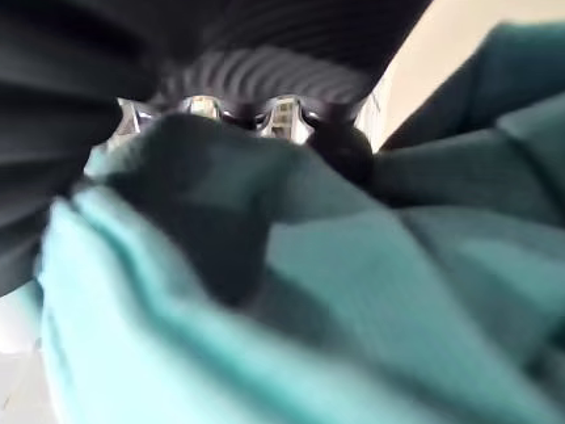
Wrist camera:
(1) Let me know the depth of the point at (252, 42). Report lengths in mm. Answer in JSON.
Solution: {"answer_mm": 70}
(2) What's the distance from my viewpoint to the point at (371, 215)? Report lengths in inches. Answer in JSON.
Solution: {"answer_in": 3.2}
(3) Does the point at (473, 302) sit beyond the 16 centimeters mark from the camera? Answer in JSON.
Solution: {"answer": false}
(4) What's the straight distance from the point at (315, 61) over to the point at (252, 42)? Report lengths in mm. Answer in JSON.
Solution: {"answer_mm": 14}
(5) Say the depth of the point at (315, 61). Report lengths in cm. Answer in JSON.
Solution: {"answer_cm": 7.8}
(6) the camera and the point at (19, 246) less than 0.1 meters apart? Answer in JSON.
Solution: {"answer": true}
